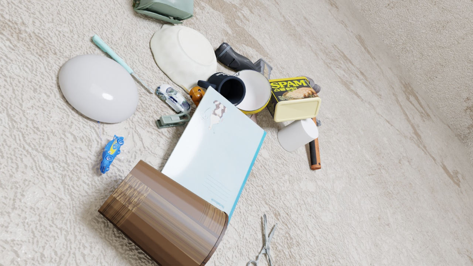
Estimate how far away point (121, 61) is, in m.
0.70
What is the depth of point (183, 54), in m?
0.81
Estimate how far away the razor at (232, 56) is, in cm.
97.4
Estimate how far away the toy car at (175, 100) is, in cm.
75.0
